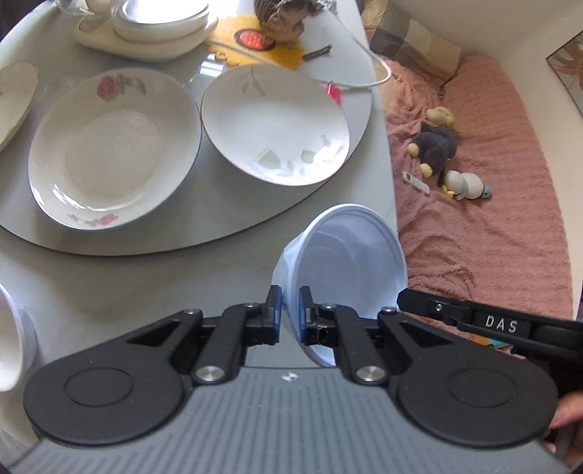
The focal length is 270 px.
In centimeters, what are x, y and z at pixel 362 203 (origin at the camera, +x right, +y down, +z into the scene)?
(10.1, -3.9, 37.9)

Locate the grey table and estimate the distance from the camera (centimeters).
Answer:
[109,284], 23.3 centimeters

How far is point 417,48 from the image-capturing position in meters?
1.18

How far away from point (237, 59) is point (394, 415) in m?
0.43

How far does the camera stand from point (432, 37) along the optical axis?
1157 millimetres

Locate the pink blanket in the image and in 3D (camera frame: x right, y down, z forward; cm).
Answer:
[492, 226], at (90.9, -2.0, 99.1)

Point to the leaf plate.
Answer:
[275, 124]

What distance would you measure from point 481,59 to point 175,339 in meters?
2.00

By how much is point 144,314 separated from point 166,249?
0.237ft

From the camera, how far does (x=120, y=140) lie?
0.824 feet

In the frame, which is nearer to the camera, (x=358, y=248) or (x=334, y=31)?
(x=358, y=248)

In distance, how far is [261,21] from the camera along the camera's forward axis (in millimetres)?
366

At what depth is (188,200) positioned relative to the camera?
27.0cm

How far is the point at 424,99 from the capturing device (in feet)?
4.00

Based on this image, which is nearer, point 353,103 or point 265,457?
point 265,457

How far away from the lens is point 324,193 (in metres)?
0.35

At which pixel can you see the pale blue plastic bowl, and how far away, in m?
[350, 263], 0.203 m

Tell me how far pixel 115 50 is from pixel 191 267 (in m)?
0.31

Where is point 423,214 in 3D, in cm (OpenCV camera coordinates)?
(49.6, -6.2, 94.0)

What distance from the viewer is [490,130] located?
1079mm
